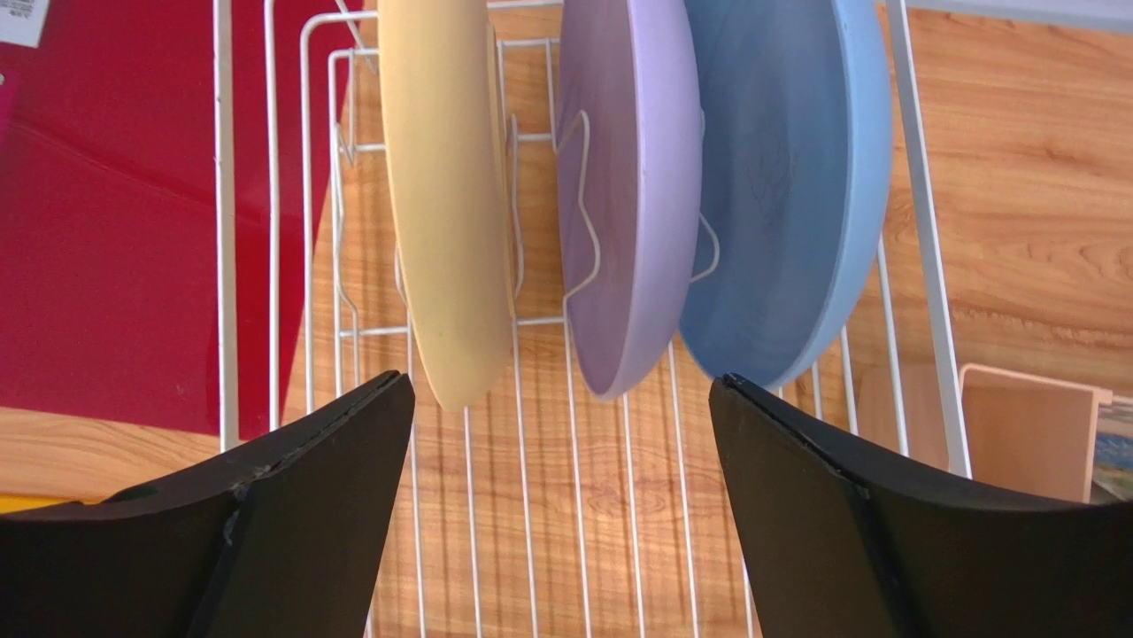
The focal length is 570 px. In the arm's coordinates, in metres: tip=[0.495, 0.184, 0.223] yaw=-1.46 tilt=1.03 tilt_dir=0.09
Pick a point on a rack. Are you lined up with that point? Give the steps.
Rack: pixel (930, 239)
Where the gripper would land if it went straight down: (555, 394)
Error right in the image ≈ 0.164 m
Error up in the image ≈ 0.063 m
Image right, in the arm's axes = (cos(yaw), sin(yaw)) = (cos(-1.46), sin(-1.46)) = (0.111, -0.994)
Image up, in the arm's axes = (-sin(yaw), cos(yaw)) = (0.994, 0.111)
Move = error right × image right + error up × image up = 0.164 × (0.111, -0.994) + 0.063 × (0.994, 0.111) = (0.081, -0.156) m
Goal = tip + move = (0.495, 0.184) + (0.081, -0.156) = (0.576, 0.028) m
Length of the move = √(0.081² + (-0.156)²) = 0.176 m
Lined up (within 0.02 m)? 0.176 ≥ 0.02, so no
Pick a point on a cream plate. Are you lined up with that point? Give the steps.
Cream plate: pixel (445, 199)
Where the gripper would land if it went straight down: (555, 394)
Error right in the image ≈ -0.031 m
Error up in the image ≈ 0.052 m
Image right, in the arm's axes = (cos(yaw), sin(yaw)) = (cos(-1.46), sin(-1.46)) = (0.111, -0.994)
Image up, in the arm's axes = (-sin(yaw), cos(yaw)) = (0.994, 0.111)
Move = error right × image right + error up × image up = -0.031 × (0.111, -0.994) + 0.052 × (0.994, 0.111) = (0.048, 0.037) m
Goal = tip + move = (0.495, 0.184) + (0.048, 0.037) = (0.543, 0.221) m
Length of the move = √(0.048² + 0.037²) = 0.061 m
Lined up (within 0.02 m)? 0.061 ≥ 0.02, so no
